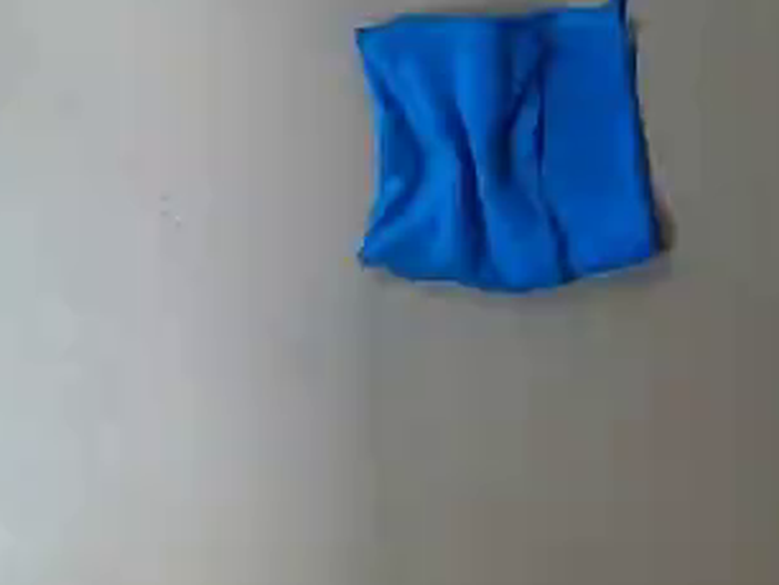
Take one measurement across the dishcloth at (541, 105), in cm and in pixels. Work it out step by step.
Real size ≈ 14.5 cm
Edges: (372, 122), (638, 96)
Size in pixels = sqrt((638 - 372)^2 + (122 - 96)^2) = 267 px
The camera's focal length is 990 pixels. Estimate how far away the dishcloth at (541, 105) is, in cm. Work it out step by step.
Depth = focal length * real size / size in pixels = 990 * 14.5 / 267 = 53.8 cm
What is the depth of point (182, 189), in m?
0.562
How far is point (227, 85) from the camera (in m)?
0.550
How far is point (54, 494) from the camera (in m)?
0.601
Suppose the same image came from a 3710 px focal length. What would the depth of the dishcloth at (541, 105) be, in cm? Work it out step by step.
Depth = focal length * real size / size in pixels = 3710 * 14.5 / 267 = 201.5 cm
